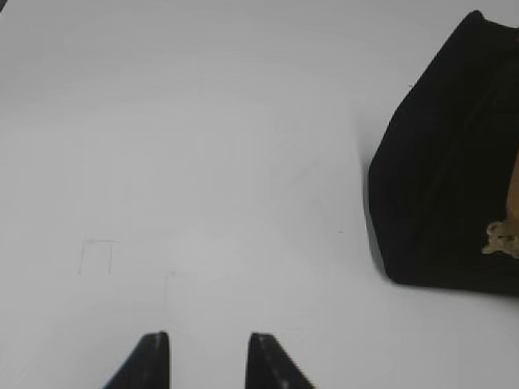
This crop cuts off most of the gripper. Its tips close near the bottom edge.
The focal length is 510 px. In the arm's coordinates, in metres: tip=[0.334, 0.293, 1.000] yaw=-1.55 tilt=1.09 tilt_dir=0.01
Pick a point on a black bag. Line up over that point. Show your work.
Black bag: at (447, 177)
Where the gripper would land: below the image
Error right in the image: about 0.165 m
Error up in the image: about 0.207 m
Image right, in the arm's axes = (cos(yaw), sin(yaw)) = (cos(-1.55), sin(-1.55)) = (0.021, -1.000)
Image up, in the arm's axes = (-sin(yaw), cos(yaw)) = (1.000, 0.021)
Move = error right * image right + error up * image up = 0.165 * (0.021, -1.000) + 0.207 * (1.000, 0.021) = (0.210, -0.161) m
Target = tip + move = (0.334, 0.293) + (0.210, -0.161) = (0.544, 0.132) m
Length of the move = sqrt(0.210^2 + (-0.161)^2) = 0.265 m
Lined up before moving (within 0.02 m)? 0.265 >= 0.02, so no
